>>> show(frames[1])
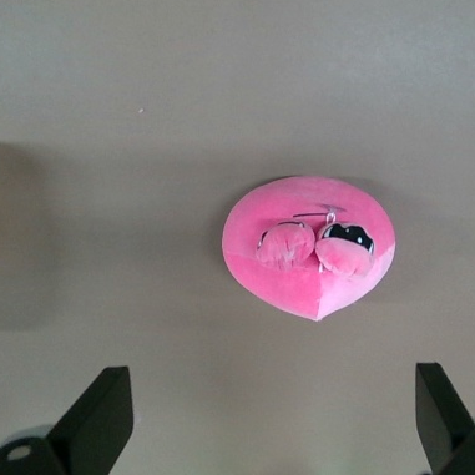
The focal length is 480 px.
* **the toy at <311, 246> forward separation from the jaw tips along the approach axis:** 10.9 inches.
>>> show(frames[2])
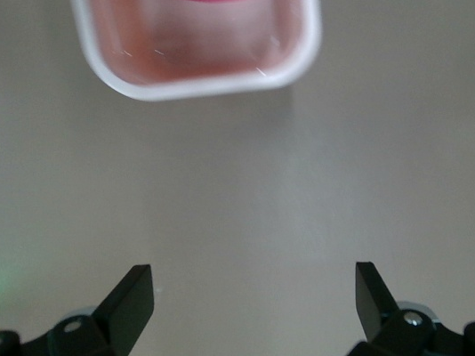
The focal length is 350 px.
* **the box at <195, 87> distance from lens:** 13.8 inches.
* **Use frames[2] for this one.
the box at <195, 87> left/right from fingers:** 2.8 inches to the left.
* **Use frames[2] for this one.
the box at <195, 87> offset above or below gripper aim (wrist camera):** 3.7 inches up.
